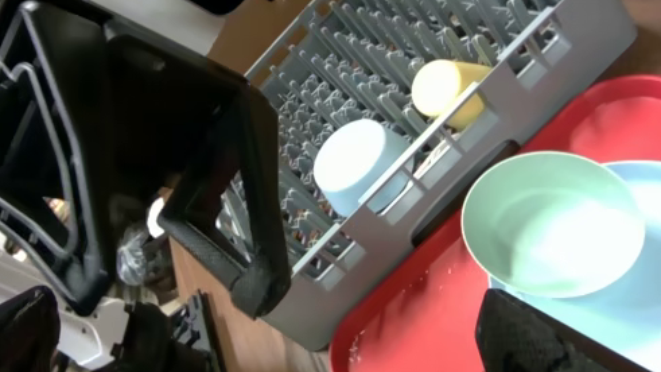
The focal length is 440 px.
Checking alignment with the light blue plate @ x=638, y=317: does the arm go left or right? Right!
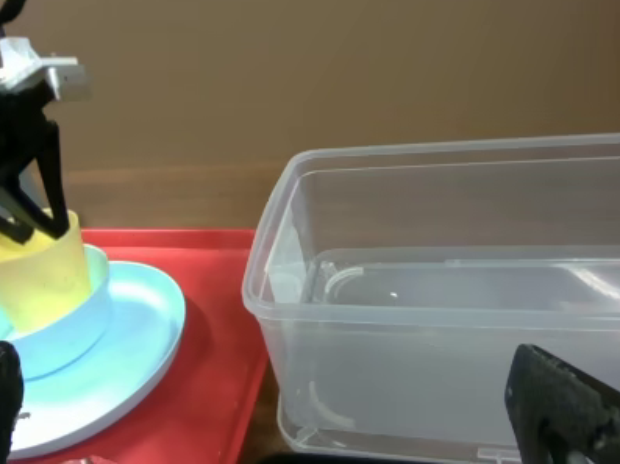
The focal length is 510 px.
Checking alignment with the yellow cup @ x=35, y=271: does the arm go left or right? Left!
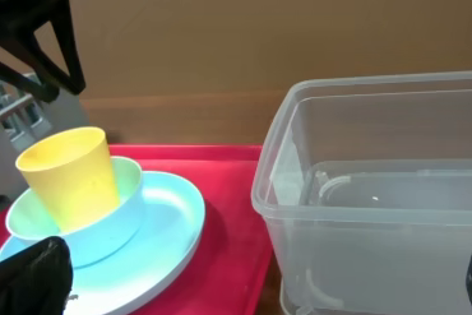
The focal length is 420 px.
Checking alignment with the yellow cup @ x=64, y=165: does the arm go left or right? Left!
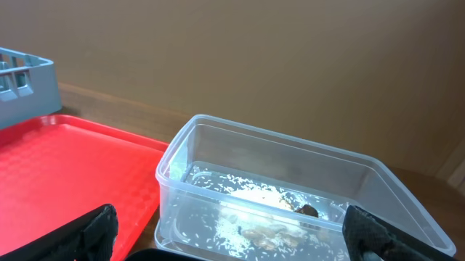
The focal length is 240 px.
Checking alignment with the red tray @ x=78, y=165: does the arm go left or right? Left!
